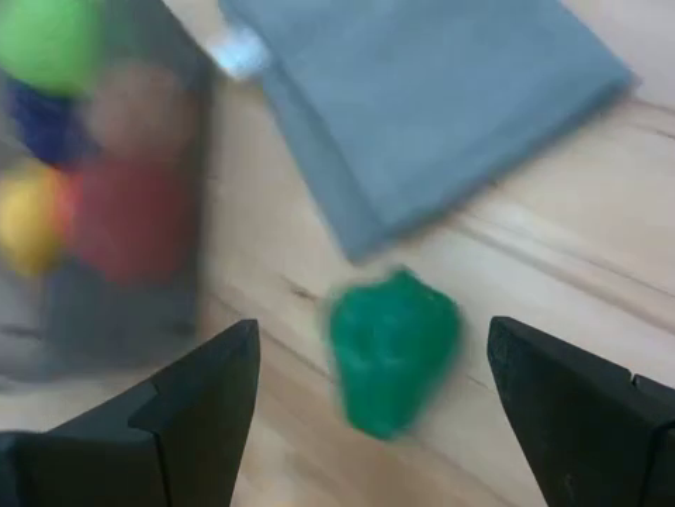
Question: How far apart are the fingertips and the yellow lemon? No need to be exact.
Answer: Approx. 23 cm.

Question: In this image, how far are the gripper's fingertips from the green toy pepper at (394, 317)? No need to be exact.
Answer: Approx. 4 cm.

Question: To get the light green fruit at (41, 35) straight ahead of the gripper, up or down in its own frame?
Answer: Up.

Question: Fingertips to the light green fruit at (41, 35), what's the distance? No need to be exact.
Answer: Approx. 21 cm.

